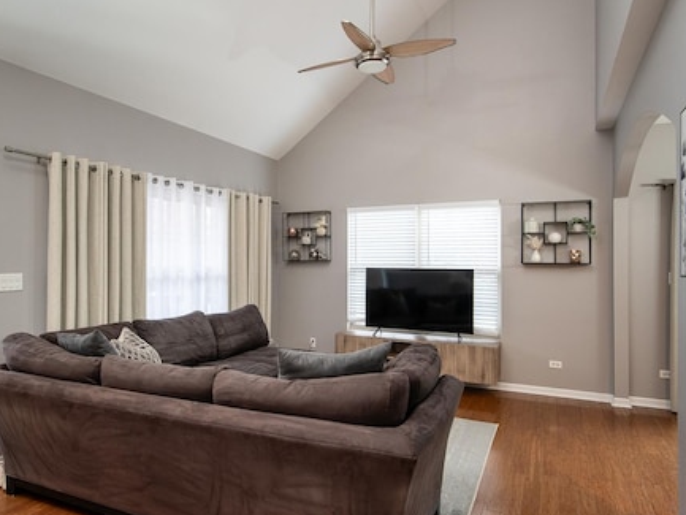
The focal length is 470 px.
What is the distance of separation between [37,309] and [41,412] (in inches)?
57.3

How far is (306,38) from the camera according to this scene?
16.3 ft

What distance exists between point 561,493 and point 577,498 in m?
0.09

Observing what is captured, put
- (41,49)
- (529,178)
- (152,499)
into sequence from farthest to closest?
(529,178) > (41,49) > (152,499)

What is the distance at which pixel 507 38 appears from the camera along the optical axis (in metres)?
5.57

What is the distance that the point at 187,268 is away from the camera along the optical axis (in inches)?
206

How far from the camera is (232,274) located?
5846 mm

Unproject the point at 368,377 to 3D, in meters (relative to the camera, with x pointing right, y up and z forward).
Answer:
(0.11, -0.54, 2.12)

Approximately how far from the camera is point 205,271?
550 cm

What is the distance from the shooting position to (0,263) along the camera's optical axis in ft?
11.3

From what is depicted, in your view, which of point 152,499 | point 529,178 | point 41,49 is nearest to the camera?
point 152,499

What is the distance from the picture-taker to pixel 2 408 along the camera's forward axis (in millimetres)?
2750

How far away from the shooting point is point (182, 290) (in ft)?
17.0

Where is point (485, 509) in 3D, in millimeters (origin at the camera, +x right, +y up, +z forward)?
(859, -1535, 2914)

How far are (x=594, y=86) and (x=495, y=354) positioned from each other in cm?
310

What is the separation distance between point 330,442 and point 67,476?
180cm

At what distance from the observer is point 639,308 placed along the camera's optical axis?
16.5 feet

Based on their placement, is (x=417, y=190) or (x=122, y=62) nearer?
(x=122, y=62)

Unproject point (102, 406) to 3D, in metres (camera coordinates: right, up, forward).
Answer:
(-1.28, -0.79, 2.42)

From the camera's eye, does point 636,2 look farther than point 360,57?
No

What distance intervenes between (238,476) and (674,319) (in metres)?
4.55

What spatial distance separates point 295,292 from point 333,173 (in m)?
1.78

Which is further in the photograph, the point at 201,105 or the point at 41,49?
the point at 201,105
